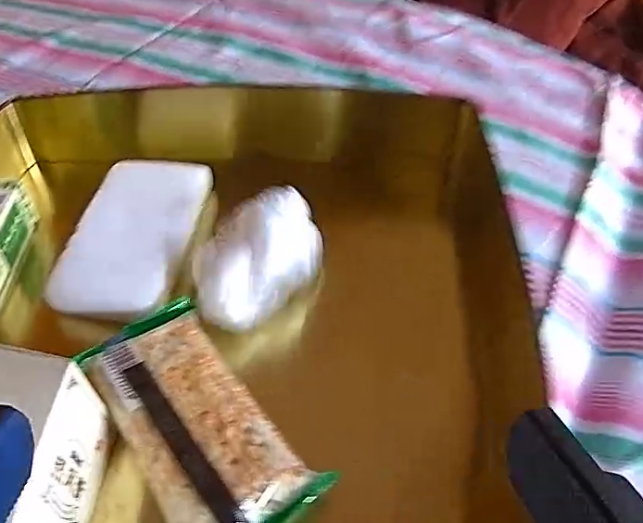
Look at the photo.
How far into the scene is point (323, 129), counting from the camera?
Answer: 30.9 cm
How far from the camera would you say point (424, 517) is?
Answer: 20.1 cm
Which object, point (216, 118) or point (7, 65), has more distance to the camera?
Answer: Point (7, 65)
